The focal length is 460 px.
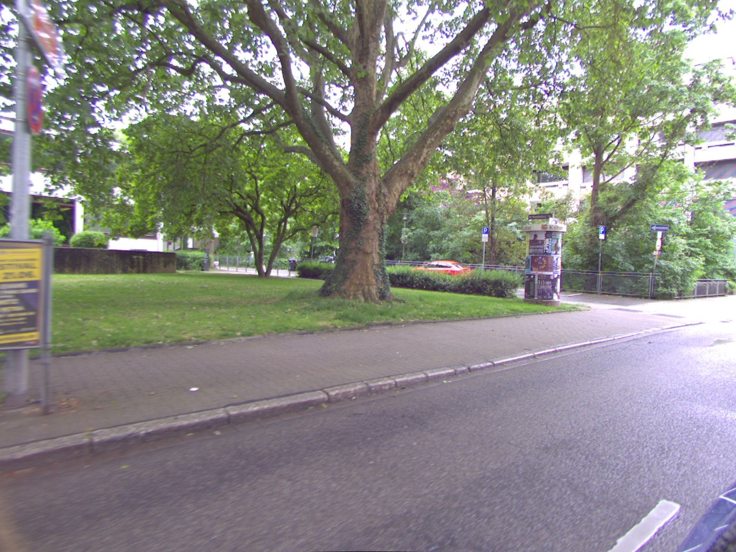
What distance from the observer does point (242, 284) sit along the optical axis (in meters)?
18.7

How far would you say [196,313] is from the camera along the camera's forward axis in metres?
9.36

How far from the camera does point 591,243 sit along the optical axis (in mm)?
24874

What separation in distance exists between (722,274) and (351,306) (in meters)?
32.6

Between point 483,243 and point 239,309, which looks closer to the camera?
point 239,309

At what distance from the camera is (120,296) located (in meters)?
12.5

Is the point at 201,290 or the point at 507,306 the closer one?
the point at 507,306

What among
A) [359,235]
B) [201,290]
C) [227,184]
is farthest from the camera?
[227,184]

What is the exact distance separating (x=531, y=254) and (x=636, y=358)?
855cm

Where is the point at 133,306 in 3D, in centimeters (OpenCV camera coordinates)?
(-527, 66, 1023)

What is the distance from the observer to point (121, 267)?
2451 centimetres

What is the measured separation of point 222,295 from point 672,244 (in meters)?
23.5

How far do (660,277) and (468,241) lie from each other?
13.6 metres

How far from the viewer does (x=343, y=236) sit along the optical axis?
12.0 metres

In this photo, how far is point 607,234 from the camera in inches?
940

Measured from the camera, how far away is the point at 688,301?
20.8 meters

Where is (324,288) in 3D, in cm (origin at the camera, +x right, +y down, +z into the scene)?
(-116, 32, 1195)

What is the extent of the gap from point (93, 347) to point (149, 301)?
5401mm

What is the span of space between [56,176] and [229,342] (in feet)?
36.1

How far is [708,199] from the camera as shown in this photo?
28981 mm

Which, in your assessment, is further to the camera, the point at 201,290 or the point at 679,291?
the point at 679,291

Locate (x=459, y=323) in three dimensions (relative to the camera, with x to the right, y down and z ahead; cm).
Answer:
(216, 106, 1076)

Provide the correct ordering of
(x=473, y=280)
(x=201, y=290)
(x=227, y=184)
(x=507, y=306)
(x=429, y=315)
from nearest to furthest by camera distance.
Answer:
(x=429, y=315) < (x=507, y=306) < (x=201, y=290) < (x=473, y=280) < (x=227, y=184)
